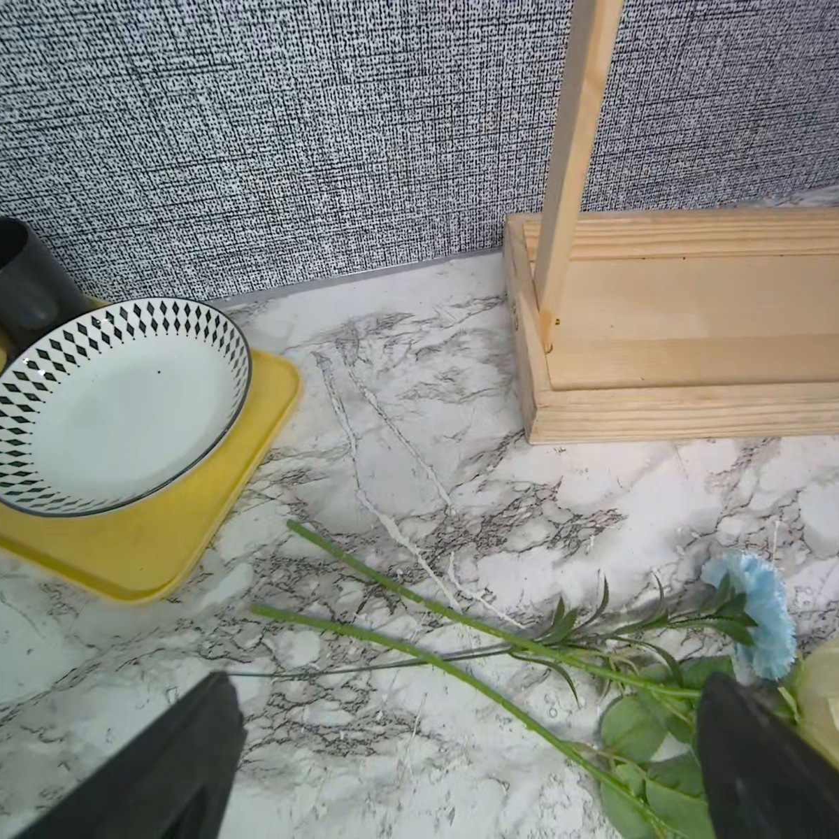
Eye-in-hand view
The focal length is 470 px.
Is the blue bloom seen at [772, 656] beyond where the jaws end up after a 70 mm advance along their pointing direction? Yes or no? Yes.
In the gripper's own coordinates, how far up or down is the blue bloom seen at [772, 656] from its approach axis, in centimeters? Down 15.9 cm.
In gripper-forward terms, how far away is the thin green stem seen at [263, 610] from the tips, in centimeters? 16.8 cm.
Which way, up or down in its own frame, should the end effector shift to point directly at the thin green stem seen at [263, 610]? Down.
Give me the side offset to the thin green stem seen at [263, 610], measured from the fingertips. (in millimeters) Left 131 mm.
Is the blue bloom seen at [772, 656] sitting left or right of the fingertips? Right.
